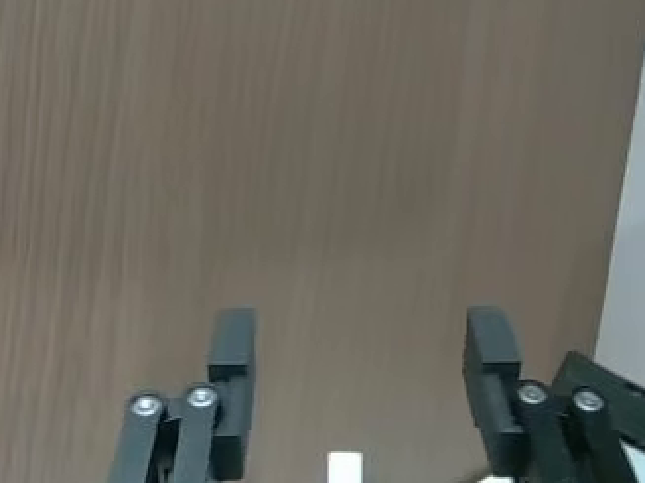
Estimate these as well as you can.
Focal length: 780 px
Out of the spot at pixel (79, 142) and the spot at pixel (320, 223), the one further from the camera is the spot at pixel (320, 223).
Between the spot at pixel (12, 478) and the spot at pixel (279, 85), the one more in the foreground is the spot at pixel (12, 478).
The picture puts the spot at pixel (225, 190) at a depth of 35.0 centimeters.
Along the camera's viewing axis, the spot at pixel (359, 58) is 39.1 centimeters out.
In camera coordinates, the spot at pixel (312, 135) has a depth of 38.1 centimeters.
